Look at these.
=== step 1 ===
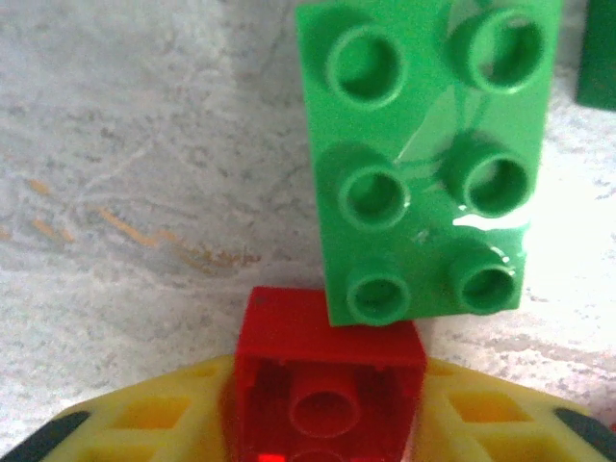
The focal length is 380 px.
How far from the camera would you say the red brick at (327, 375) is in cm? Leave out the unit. 6.5
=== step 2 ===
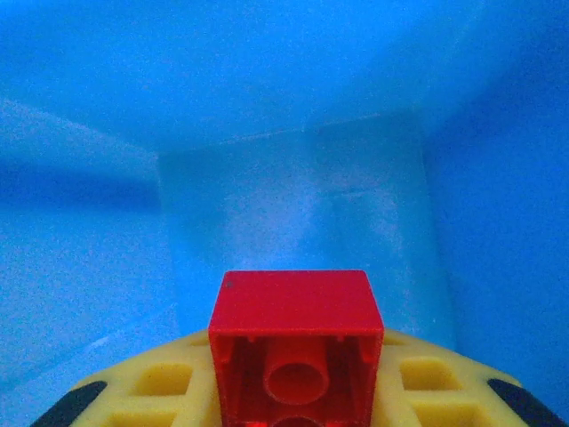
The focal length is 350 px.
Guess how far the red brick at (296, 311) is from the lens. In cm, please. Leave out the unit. 6.4
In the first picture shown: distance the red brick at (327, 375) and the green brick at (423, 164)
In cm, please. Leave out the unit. 3.9
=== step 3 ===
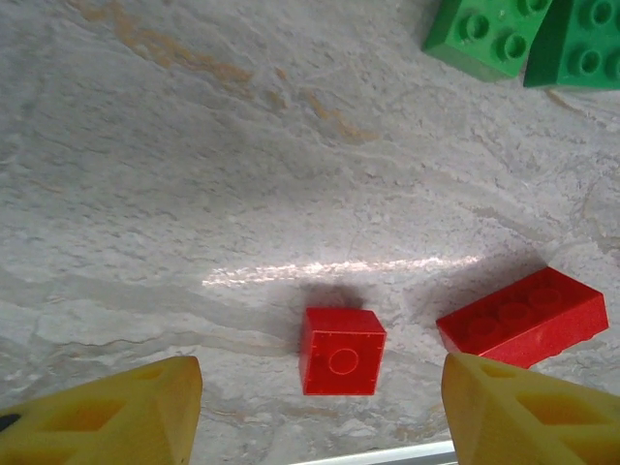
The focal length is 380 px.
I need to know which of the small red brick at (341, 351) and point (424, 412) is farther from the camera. point (424, 412)
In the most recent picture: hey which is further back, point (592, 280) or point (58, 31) point (592, 280)
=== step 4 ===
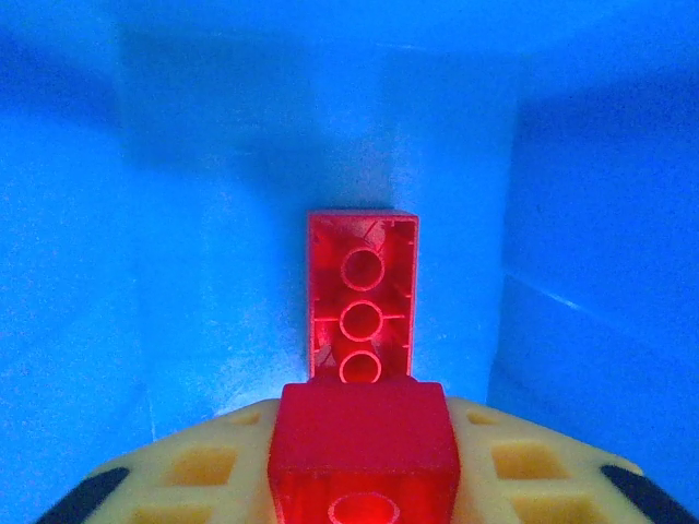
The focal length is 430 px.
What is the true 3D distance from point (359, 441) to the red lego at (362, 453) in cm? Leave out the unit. 0.2
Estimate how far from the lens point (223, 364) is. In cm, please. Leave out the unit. 14.8
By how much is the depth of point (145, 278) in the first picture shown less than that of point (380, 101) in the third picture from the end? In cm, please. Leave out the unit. 5.6
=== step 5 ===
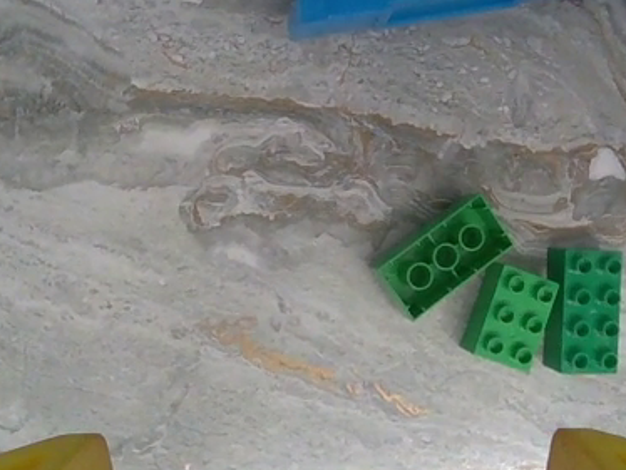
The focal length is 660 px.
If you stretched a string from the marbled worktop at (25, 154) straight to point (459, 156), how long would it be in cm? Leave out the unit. 21.4
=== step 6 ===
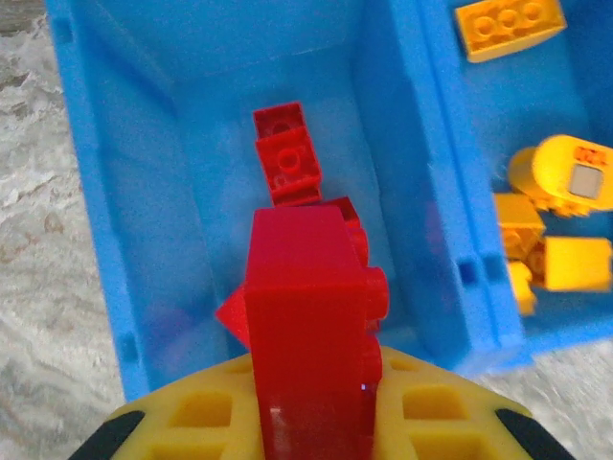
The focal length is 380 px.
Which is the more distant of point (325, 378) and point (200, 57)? point (200, 57)
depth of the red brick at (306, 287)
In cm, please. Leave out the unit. 5.3
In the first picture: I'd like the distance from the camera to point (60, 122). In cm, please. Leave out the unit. 6.8
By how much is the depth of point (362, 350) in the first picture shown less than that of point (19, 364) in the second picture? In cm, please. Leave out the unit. 3.0
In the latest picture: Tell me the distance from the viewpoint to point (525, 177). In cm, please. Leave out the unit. 23.8
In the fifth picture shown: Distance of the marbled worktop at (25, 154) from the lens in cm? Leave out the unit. 30.9
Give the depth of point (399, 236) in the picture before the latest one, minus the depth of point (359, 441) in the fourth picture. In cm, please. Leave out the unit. 26.4
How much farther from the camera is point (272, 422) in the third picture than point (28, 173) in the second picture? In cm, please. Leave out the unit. 8.8
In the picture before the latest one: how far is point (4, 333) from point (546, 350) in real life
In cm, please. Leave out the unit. 27.2
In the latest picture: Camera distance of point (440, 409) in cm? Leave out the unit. 6.5
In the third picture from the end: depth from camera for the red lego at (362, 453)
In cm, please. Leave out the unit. 7.1
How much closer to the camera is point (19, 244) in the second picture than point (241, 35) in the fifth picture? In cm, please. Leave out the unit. 22.5
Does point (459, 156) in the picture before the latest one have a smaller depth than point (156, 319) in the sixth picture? No.
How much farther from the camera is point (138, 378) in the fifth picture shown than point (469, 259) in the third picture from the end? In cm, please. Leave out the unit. 16.8
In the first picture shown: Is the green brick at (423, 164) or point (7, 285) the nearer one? green brick at (423, 164)
